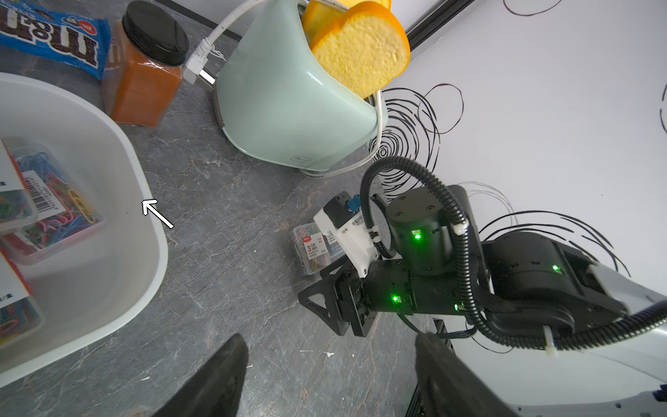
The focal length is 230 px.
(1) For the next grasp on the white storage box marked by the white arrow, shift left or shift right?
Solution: left
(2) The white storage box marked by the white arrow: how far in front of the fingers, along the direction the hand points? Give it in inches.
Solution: 3.9 in
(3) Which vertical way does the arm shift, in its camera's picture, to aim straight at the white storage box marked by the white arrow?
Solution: up
